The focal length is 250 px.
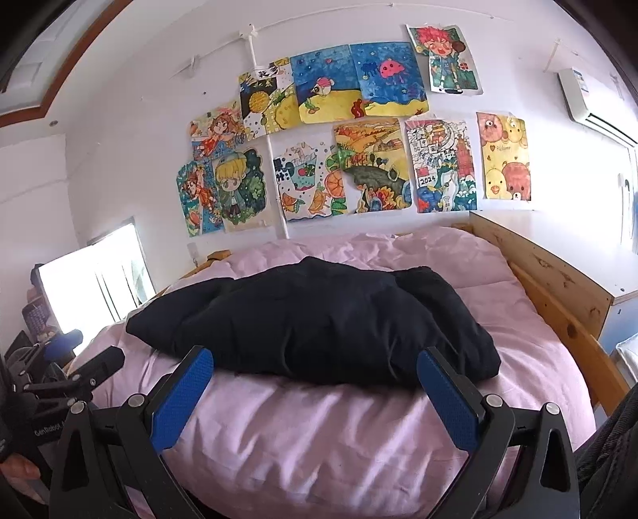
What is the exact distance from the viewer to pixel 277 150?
2.799 feet

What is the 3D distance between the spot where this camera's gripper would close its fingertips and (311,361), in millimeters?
103

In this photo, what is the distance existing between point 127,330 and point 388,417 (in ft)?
1.312

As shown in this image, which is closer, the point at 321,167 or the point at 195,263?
the point at 321,167

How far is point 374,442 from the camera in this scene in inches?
6.72

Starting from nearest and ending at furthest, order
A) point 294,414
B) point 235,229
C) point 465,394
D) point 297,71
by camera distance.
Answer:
point 465,394 → point 294,414 → point 297,71 → point 235,229

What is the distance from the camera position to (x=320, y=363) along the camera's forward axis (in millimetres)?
218

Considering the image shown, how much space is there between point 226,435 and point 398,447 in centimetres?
16.6

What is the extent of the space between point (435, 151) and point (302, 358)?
843 mm

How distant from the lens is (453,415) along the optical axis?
2.75 inches

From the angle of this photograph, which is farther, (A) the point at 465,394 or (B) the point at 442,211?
(B) the point at 442,211

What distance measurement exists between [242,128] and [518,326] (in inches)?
41.88

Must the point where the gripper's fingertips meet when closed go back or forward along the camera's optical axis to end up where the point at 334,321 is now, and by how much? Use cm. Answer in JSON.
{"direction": "forward", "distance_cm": 9.5}

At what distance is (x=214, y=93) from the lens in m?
0.773

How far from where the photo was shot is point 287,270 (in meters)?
0.338

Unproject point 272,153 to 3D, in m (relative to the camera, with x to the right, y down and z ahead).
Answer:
(-0.186, -0.474, 0.860)

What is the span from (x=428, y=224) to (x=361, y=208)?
258mm

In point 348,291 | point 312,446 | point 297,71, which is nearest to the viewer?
point 312,446

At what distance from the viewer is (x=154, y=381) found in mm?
262

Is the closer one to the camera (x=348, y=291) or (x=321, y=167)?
(x=348, y=291)

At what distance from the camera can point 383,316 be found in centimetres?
23.0

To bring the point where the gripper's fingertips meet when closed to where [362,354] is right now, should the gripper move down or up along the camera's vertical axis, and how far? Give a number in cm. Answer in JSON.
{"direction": "down", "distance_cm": 3.2}

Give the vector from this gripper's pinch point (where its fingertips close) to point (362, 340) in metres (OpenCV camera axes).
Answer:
(0.036, 0.021, 0.080)

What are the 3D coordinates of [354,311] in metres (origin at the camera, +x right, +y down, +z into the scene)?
(0.034, 0.035, 0.239)

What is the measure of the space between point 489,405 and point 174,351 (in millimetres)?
324

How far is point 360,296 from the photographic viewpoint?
262mm

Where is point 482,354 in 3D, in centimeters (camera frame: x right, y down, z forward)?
(14.7, 7.1, 17.7)
